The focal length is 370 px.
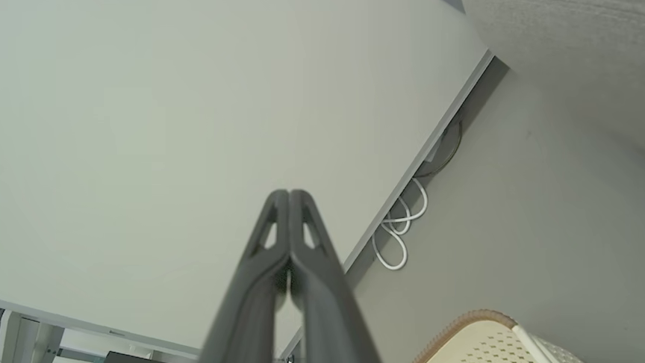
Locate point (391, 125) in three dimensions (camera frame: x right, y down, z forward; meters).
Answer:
(0.132, -0.110, 0.725)

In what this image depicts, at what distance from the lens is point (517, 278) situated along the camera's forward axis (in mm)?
574

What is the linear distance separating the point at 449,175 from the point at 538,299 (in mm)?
318

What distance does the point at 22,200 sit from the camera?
2.093 ft

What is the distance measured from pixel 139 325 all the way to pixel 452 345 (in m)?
0.716

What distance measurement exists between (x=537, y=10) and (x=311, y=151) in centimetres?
47.8

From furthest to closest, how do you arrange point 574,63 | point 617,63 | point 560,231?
point 560,231, point 574,63, point 617,63

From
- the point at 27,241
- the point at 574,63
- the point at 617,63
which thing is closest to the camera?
the point at 617,63

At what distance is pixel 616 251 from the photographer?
473 mm

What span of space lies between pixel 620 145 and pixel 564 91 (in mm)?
270

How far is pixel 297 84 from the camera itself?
648mm

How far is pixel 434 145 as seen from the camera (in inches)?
30.24

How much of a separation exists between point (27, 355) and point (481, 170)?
1.307m

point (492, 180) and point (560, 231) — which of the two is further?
point (492, 180)

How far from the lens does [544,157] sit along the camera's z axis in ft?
2.005

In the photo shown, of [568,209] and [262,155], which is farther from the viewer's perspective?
[262,155]

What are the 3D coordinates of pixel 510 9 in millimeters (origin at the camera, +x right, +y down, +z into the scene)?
(153, -140, 307)

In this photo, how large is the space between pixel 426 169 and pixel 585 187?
13.63 inches

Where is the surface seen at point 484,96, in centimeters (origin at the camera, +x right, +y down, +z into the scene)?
(33.3, -17.6, 78.4)

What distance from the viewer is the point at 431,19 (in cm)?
64.9

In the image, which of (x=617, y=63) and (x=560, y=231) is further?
(x=560, y=231)

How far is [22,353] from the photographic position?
0.966 meters

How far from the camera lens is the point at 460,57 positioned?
2.270 feet
